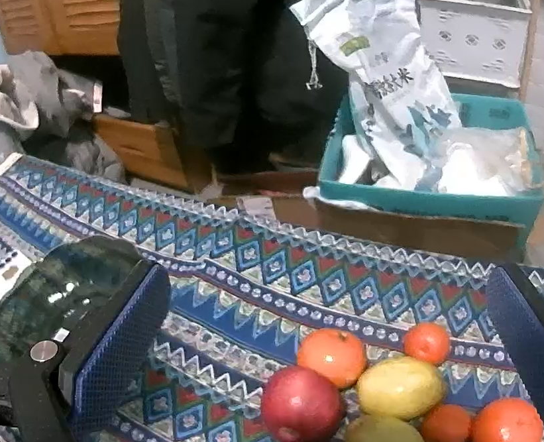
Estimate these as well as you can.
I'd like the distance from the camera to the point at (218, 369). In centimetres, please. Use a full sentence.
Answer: From the lens, the point at (218, 369) is about 39.9 centimetres away.
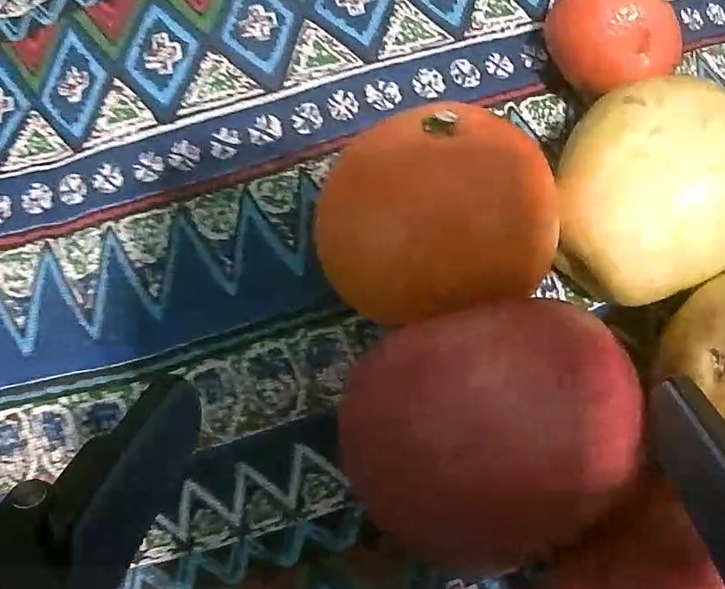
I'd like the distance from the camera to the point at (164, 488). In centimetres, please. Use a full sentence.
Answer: From the lens, the point at (164, 488) is about 9.9 centimetres away.
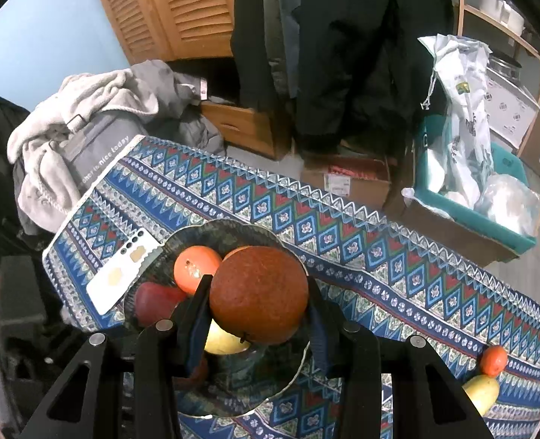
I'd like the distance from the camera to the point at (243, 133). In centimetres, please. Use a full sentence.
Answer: From the lens, the point at (243, 133) is about 82.8 centimetres away.
